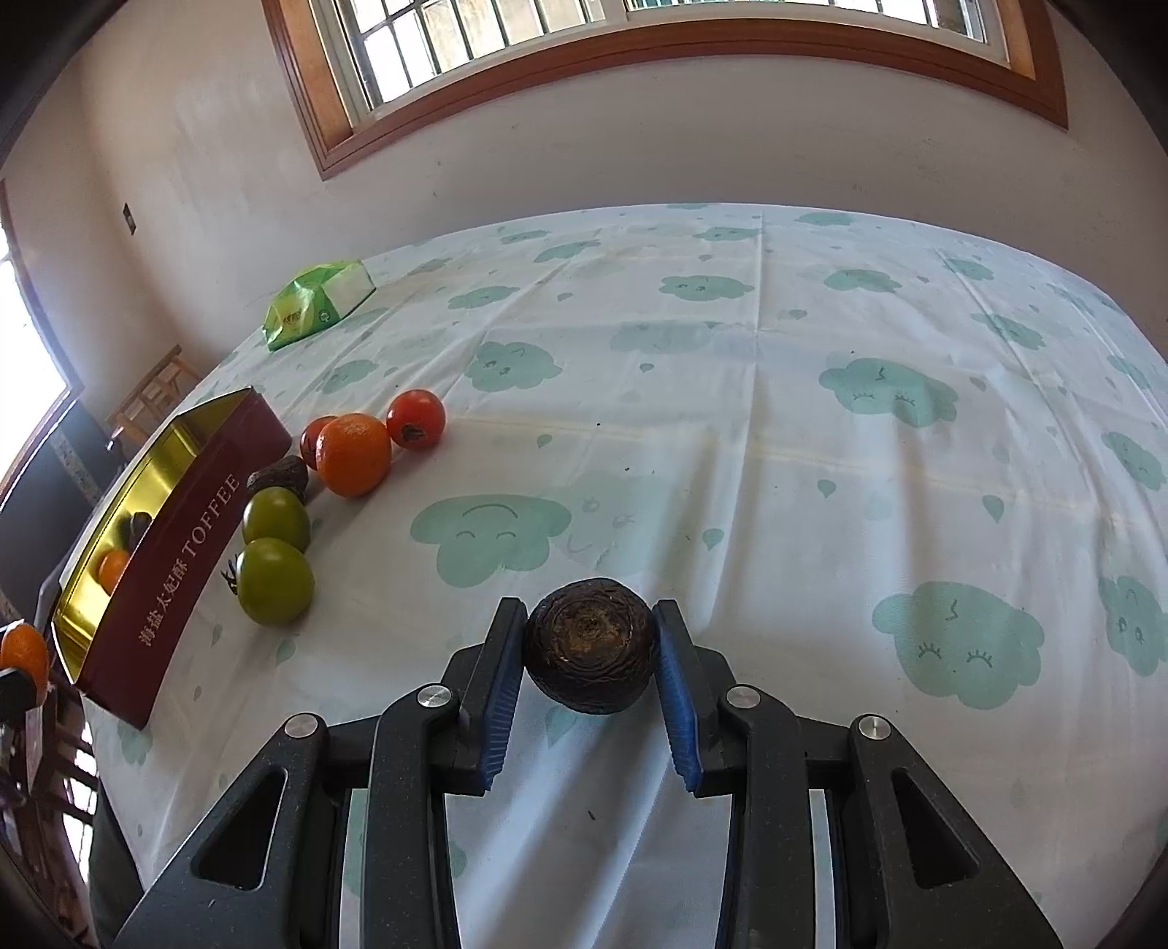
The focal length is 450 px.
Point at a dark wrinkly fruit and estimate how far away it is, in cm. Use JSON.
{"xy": [590, 637], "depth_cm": 10.6}
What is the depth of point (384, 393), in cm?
27.5
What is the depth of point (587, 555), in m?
0.156
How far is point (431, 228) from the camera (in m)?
0.826
